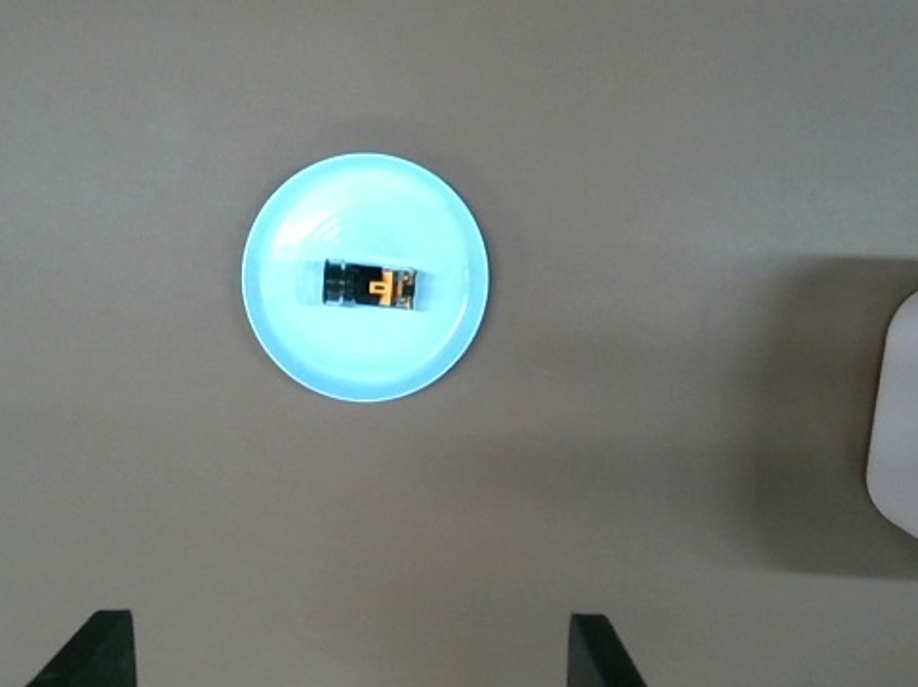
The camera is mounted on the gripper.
Please tell me the depth of the blue plate as seen from the camera. Measure in inches. Maybe 22.5 inches.
Planning a pinch grasp on the blue plate: how wide is it? Measure in inches. Looks like 7.3 inches.
